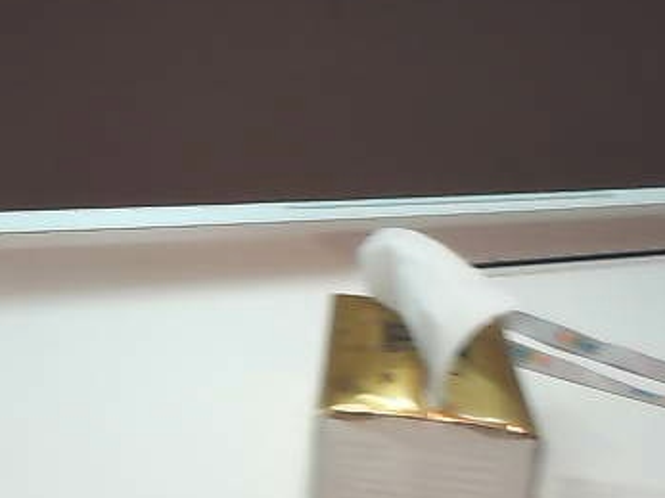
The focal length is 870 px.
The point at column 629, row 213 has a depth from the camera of 35 in.
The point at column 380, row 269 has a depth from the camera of 18 in.
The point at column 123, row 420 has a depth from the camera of 18 in.
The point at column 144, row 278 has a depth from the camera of 25 in.
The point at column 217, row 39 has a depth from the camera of 27 in.
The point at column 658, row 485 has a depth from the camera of 17 in.
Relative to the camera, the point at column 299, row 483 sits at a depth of 16 in.
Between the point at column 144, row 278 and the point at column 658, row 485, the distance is 15 in.
